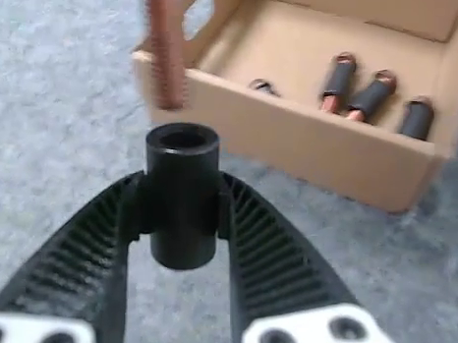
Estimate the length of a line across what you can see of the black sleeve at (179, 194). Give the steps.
Actual span ≈ 4.3 cm
Opposite edges: (179, 123), (179, 269)
Span in pixels = 269 − 123 = 146 px
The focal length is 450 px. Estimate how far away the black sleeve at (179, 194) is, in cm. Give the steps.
Depth = focal length × actual span ÷ span in pixels = 450 × 4.3 ÷ 146 = 13.3 cm
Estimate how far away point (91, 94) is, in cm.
36.1
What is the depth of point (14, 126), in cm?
35.1
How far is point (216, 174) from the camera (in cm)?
12.7
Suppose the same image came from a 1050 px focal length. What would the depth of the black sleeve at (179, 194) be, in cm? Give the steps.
Depth = focal length × actual span ÷ span in pixels = 1050 × 4.3 ÷ 146 = 30.9 cm
